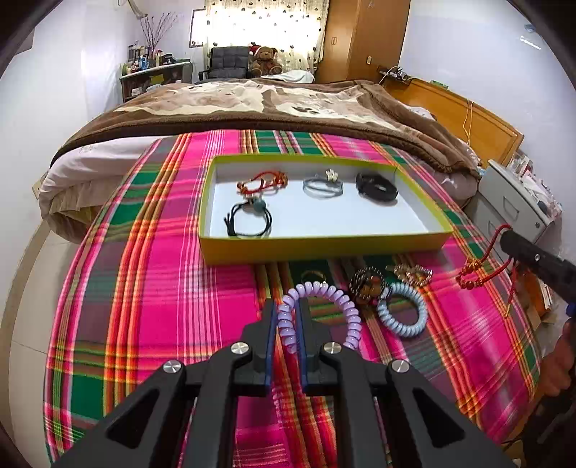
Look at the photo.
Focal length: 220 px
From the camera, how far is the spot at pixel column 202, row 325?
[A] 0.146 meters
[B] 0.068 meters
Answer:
[A]
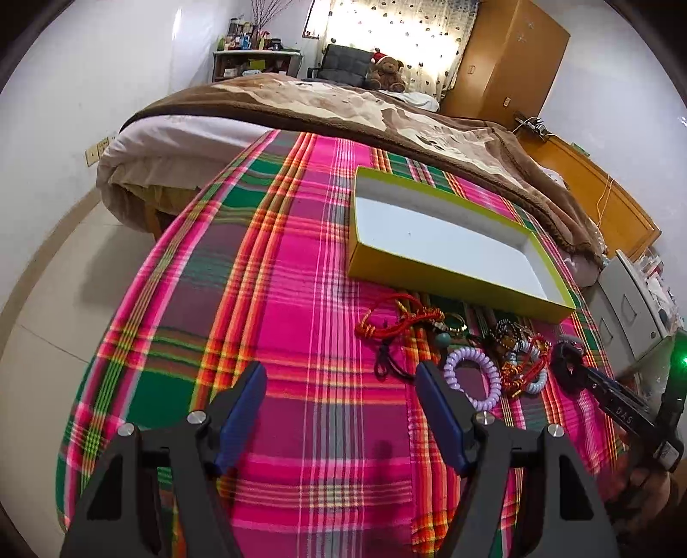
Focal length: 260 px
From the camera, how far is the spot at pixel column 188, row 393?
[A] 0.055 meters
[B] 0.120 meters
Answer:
[B]
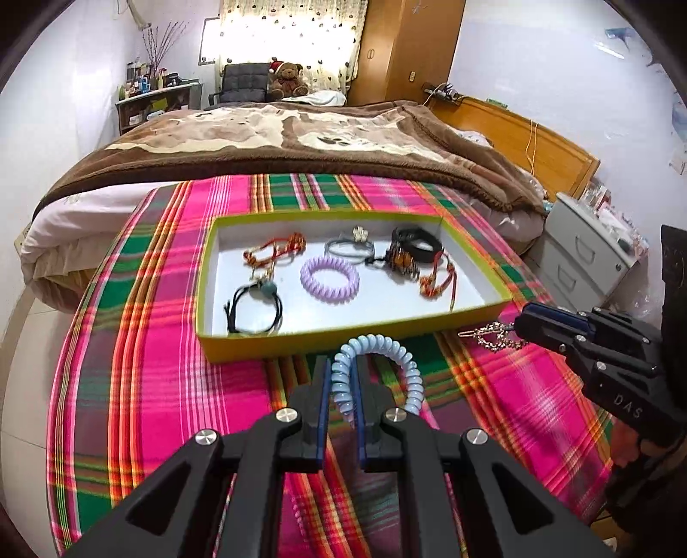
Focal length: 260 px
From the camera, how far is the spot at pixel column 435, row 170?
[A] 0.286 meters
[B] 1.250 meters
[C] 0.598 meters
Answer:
[C]
